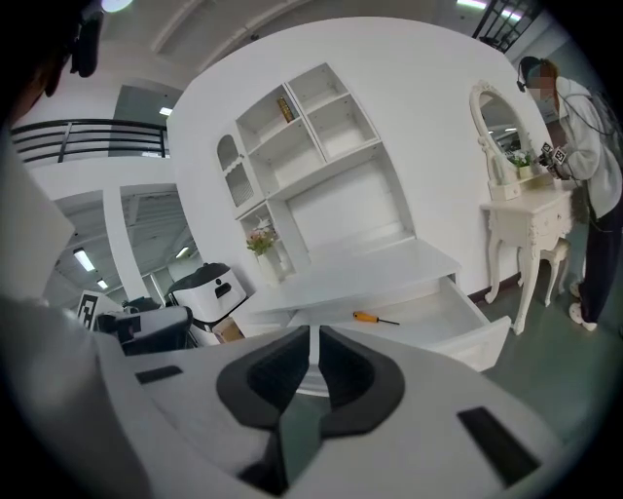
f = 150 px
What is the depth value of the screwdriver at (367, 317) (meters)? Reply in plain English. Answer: About 0.471 metres.
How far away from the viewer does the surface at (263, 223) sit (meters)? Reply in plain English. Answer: Estimated at 0.914 metres.
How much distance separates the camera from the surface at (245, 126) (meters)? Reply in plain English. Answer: Roughly 0.817 metres from the viewpoint.
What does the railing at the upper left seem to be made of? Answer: It seems to be made of black-painted metal.
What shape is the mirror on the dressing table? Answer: Oval
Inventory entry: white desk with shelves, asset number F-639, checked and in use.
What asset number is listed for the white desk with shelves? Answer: The asset number listed is F-639.
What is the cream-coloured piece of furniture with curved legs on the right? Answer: A dressing table
